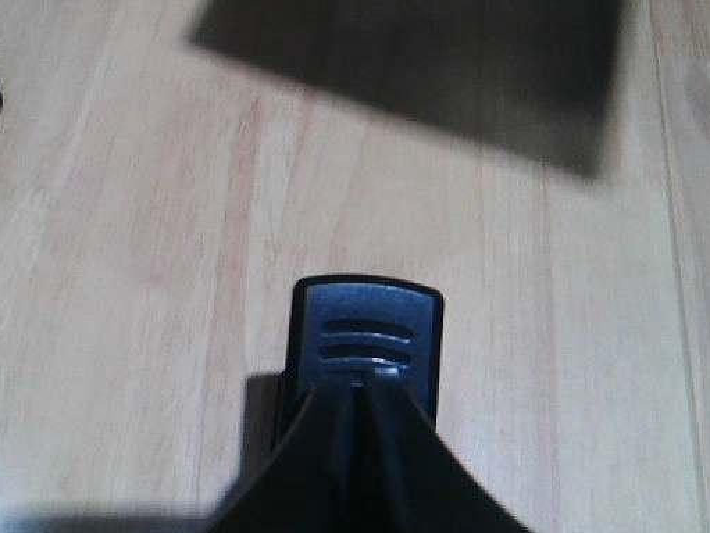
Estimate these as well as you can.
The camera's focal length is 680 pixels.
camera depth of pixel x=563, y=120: 27.0cm
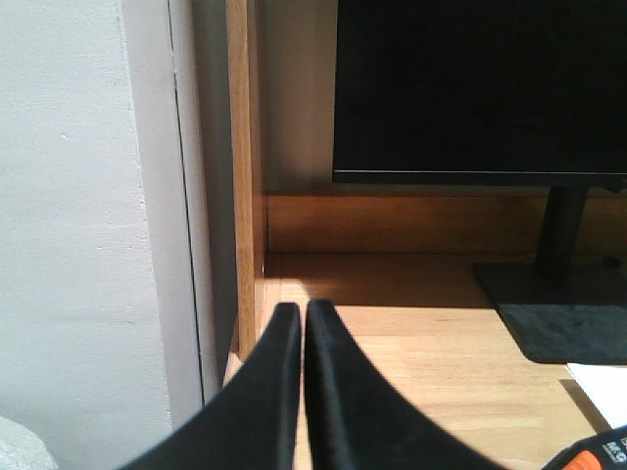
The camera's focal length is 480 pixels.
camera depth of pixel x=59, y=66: 34.0cm
